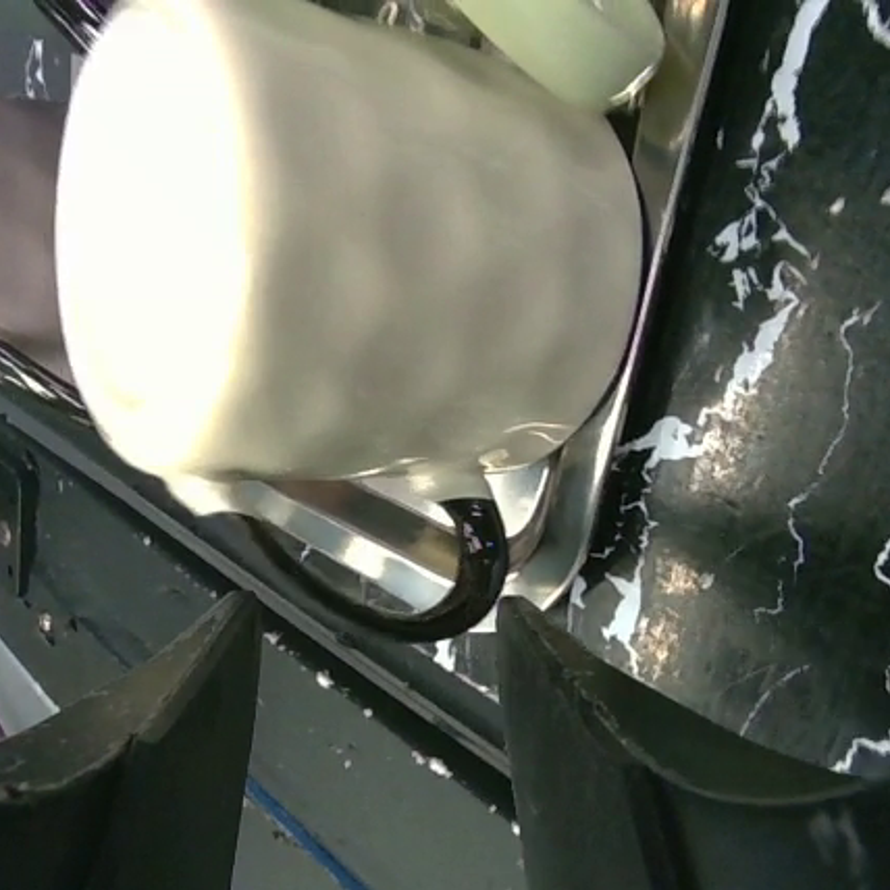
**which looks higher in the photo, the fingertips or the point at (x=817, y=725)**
the fingertips

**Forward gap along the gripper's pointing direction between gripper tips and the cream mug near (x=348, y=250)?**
24 millimeters

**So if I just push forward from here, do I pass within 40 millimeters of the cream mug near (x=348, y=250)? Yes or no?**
no

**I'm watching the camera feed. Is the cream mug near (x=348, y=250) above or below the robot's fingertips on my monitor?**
above

